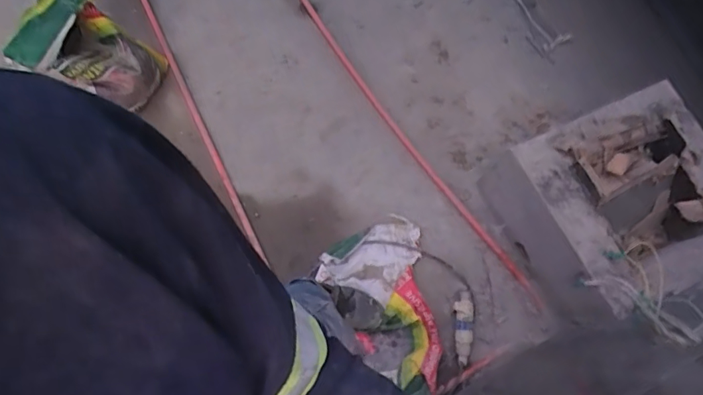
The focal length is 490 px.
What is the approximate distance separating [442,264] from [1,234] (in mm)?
1350

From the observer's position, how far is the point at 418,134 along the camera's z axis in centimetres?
164.0

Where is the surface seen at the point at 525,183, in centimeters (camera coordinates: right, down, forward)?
(48.5, -4.0, 135.2)

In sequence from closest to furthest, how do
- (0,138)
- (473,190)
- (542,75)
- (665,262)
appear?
(0,138), (665,262), (473,190), (542,75)

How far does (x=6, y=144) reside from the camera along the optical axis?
0.144m

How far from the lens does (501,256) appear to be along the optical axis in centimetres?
151.6

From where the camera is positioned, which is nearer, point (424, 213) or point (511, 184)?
point (511, 184)

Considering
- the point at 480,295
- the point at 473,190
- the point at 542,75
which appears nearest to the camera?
the point at 480,295

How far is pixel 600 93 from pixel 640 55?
0.172 m

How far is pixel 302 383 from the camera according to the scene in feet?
1.033

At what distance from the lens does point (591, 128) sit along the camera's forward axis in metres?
1.294

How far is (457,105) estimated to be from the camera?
1.680m

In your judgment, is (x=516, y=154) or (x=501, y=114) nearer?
(x=516, y=154)

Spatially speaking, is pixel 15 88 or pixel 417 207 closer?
pixel 15 88

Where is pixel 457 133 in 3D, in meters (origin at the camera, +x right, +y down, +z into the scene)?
(0.366, -0.222, 1.680)

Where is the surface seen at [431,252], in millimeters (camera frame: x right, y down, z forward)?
(242, 167, 1467)

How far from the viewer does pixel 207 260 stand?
21.1cm

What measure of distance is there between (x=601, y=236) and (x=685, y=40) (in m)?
0.946

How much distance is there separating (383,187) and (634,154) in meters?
0.707

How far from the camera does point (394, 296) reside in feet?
4.471

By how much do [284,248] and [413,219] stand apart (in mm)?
408

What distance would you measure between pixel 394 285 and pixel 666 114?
2.803ft

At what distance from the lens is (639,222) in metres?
1.383
